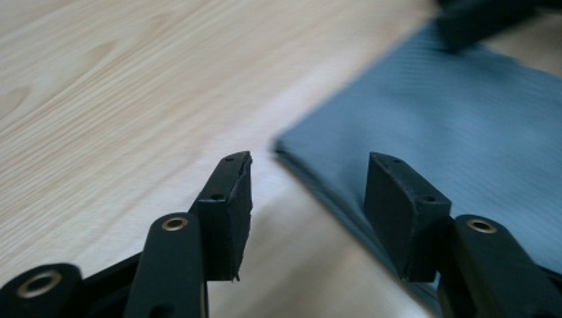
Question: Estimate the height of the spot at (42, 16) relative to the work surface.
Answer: 0 millimeters.

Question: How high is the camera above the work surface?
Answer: 117 millimeters.

